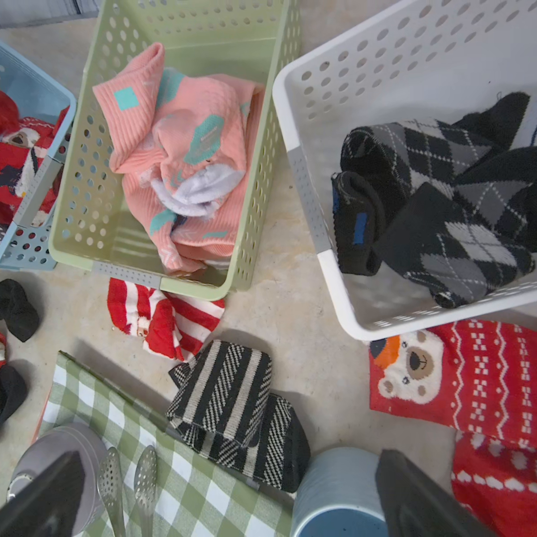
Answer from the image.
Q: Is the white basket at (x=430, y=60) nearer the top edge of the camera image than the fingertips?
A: Yes.
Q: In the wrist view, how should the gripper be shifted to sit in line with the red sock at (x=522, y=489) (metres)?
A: 0.208 m right and 0.130 m down.
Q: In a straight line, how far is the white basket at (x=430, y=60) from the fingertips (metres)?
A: 0.341 m.
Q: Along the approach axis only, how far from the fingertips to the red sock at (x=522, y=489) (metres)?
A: 0.071 m.
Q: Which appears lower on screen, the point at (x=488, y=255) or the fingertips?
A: The fingertips.
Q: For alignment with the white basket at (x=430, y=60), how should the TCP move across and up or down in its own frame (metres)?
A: 0.173 m right and 0.135 m up.
